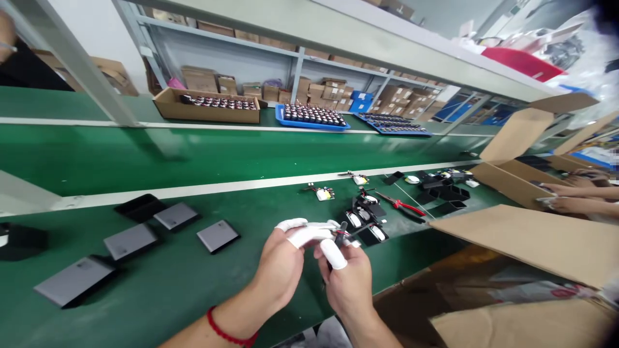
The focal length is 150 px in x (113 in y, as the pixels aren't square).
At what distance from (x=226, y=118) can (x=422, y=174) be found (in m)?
0.94

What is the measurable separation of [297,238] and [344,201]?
296mm

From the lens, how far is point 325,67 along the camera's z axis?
264.0 cm

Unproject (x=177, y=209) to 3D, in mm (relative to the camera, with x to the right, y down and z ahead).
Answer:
(-269, 101, 313)

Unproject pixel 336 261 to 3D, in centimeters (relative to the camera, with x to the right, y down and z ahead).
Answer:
(3.8, 14.9, 19.2)

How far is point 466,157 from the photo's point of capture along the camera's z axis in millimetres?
1053

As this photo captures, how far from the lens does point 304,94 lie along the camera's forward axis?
2.79m

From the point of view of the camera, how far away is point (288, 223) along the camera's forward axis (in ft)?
0.82

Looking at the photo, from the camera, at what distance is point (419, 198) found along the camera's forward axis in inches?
21.04

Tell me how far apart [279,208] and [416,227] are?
0.39 meters

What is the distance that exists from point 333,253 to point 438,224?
0.31 metres

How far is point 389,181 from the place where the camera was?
549 mm

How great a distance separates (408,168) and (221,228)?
2.417 ft

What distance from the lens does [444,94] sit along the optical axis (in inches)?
163.06

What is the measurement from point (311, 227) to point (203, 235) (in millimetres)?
220

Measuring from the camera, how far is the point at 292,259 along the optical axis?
17.4 centimetres

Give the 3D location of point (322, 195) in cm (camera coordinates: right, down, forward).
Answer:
(4.5, 8.7, 43.2)

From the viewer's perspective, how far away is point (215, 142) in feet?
2.64
